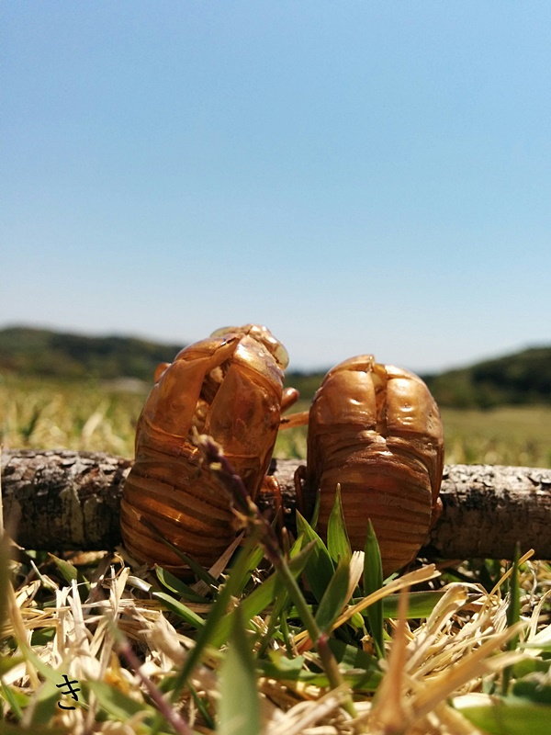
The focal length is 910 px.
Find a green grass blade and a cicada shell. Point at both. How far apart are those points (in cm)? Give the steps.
Green grass blade: at (512, 613), depth ≈ 9.7 cm
Cicada shell: at (171, 457), depth ≈ 10.9 cm
Difference in the image plane ≈ 4.1 cm
Depth difference = 10.9 - 9.7 = 1.2 cm
Distance = √(difference in the image plane² + depth difference²) = √(4.1² + 1.2²) = 4.3 cm
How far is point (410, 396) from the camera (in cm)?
11.4
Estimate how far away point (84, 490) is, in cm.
12.6
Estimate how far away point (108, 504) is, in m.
0.125
